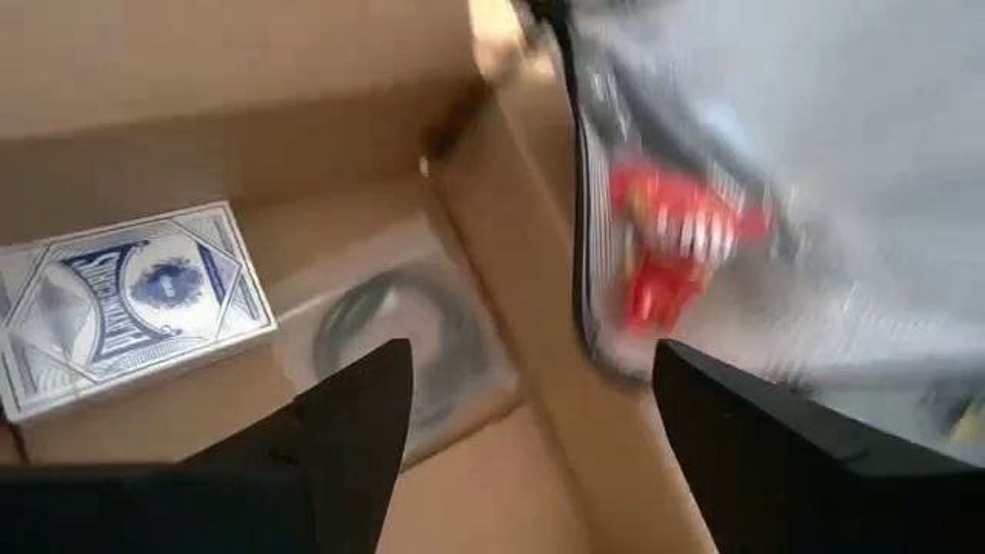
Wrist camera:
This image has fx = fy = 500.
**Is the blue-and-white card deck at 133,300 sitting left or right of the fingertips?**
left

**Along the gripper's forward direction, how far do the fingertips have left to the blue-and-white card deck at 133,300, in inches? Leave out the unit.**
3.3

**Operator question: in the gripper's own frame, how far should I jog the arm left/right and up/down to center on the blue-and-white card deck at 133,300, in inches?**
left 6.0 and down 0.9

